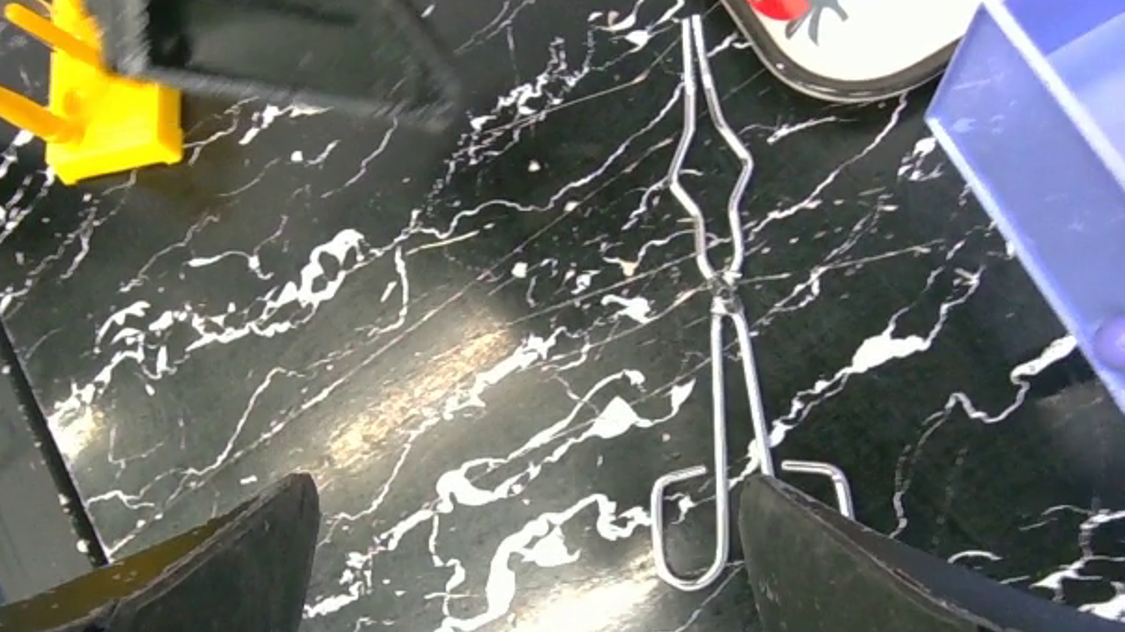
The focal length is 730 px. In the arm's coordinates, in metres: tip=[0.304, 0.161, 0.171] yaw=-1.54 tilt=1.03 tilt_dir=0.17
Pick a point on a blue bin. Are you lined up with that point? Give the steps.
Blue bin: at (1027, 109)
Going straight down, the gripper lands at: (624, 498)
Error right in the image ≈ 0.138 m
Error up in the image ≈ 0.119 m
Image right, in the arm's axes = (cos(yaw), sin(yaw)) = (cos(-1.54), sin(-1.54)) = (0.031, -1.000)
Image up, in the arm's axes = (-sin(yaw), cos(yaw)) = (1.000, 0.031)
Move = error right × image right + error up × image up = 0.138 × (0.031, -1.000) + 0.119 × (1.000, 0.031) = (0.123, -0.134) m
Goal = tip + move = (0.304, 0.161) + (0.123, -0.134) = (0.427, 0.027) m
Distance to move = √(0.123² + (-0.134)²) = 0.182 m
Lined up (within 0.02 m)? 0.182 ≥ 0.02, so no
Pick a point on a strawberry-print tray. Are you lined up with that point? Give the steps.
Strawberry-print tray: at (853, 21)
Going straight down, the gripper lands at: (624, 498)
Error right in the image ≈ 0.102 m
Error up in the image ≈ 0.193 m
Image right, in the arm's axes = (cos(yaw), sin(yaw)) = (cos(-1.54), sin(-1.54)) = (0.031, -1.000)
Image up, in the arm's axes = (-sin(yaw), cos(yaw)) = (1.000, 0.031)
Move = error right × image right + error up × image up = 0.102 × (0.031, -1.000) + 0.193 × (1.000, 0.031) = (0.196, -0.096) m
Goal = tip + move = (0.304, 0.161) + (0.196, -0.096) = (0.500, 0.065) m
Distance to move = √(0.196² + (-0.096)²) = 0.218 m
Lined up (within 0.02 m)? 0.218 ≥ 0.02, so no
